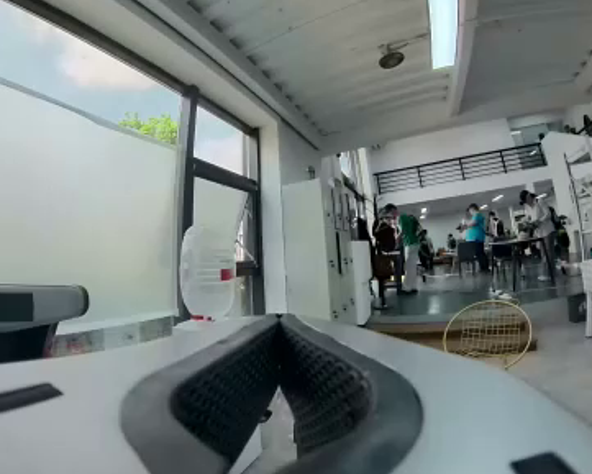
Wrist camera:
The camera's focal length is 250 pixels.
What depth would a depth sensor at the camera report for pixel <302, 286> (feet)? Leave out the unit.
7.3
Need depth of pixel <446, 63> from the camera. (Unit: feet) Leave out the unit.
4.8
Report the depth value at pixel <305, 268>. (Unit: feet) Leave out the unit.
7.3
How much more distant than pixel <177, 230> is pixel <243, 135> (feet)? Leave out the unit.
2.6
What is the Euclidean distance between pixel <243, 135> and pixel <68, 194> (feet)? Leave out the unit.
5.9
What is the depth value of pixel <61, 138> (feet)? Leave out the unit.
3.2
How long would a straight line from pixel <305, 268> to pixel <302, 286> be (feet)? Leave out the unit.
0.5
